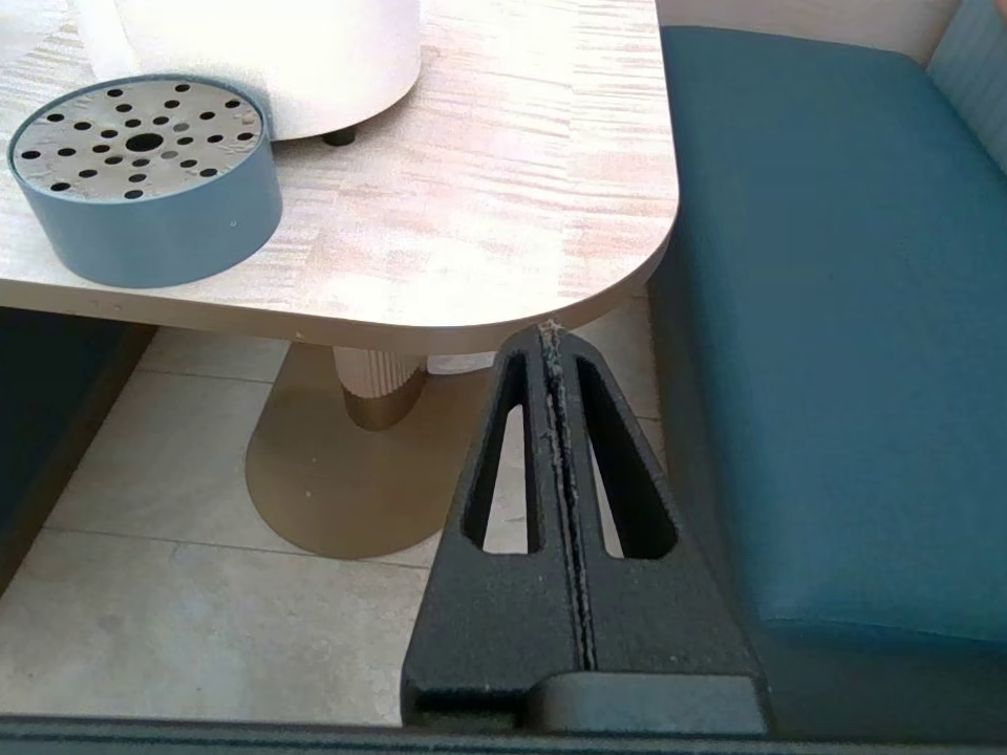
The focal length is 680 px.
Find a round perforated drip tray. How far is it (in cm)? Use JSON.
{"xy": [137, 139], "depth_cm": 33.7}
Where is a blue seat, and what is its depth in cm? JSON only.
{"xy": [906, 370], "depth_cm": 70.1}
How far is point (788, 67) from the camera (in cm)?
114.1
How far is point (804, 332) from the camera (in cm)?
73.4
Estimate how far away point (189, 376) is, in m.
1.18
